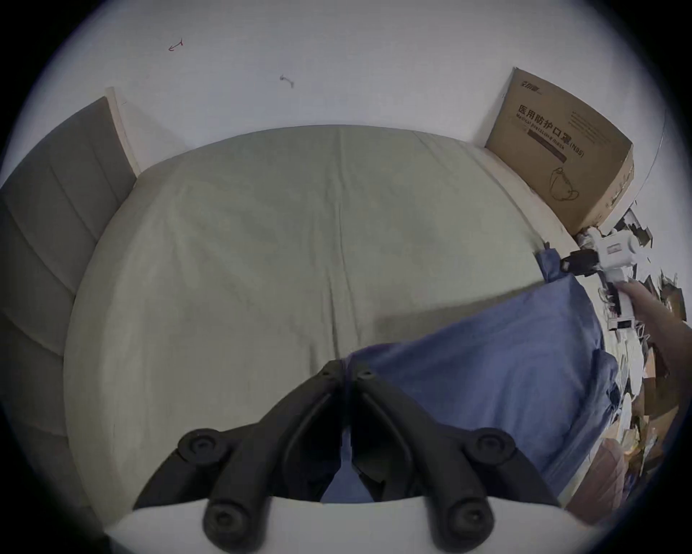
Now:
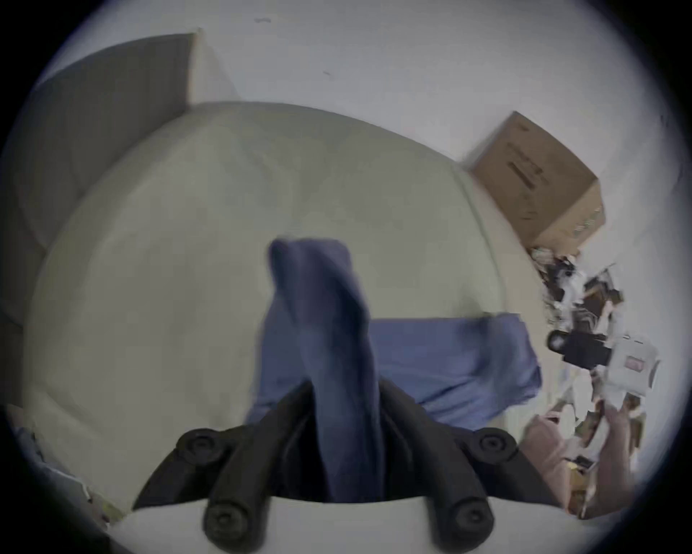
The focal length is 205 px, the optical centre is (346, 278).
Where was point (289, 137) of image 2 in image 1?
[266, 203]
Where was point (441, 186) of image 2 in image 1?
[479, 193]
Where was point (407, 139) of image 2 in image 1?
[409, 133]
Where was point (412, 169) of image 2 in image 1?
[442, 183]
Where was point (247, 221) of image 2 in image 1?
hidden
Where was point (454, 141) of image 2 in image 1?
[460, 119]
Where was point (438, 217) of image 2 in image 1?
[503, 260]
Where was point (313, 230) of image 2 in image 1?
hidden
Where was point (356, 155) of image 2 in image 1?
[373, 197]
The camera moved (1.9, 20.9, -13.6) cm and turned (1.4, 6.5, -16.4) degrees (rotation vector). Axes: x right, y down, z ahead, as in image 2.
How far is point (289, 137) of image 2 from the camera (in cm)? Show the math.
Same point in image 1: (266, 203)
Lens distortion: too large to triangulate
Depth ≈ 43.6 cm
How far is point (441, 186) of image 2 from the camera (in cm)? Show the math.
Same point in image 1: (479, 193)
Lens distortion: too large to triangulate
Depth ≈ 62.5 cm
